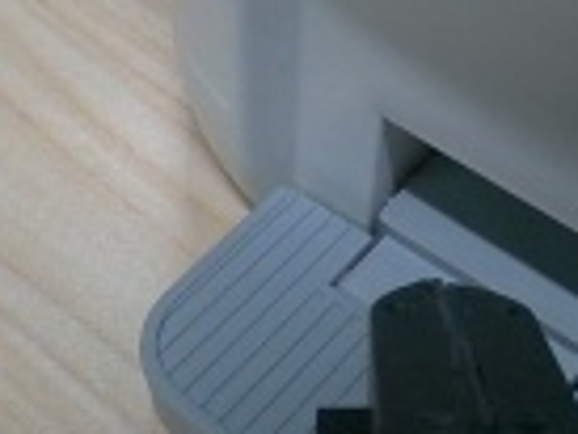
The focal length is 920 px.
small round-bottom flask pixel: not in view
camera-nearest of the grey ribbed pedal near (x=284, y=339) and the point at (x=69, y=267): the grey ribbed pedal near (x=284, y=339)
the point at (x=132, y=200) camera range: 15.1 cm
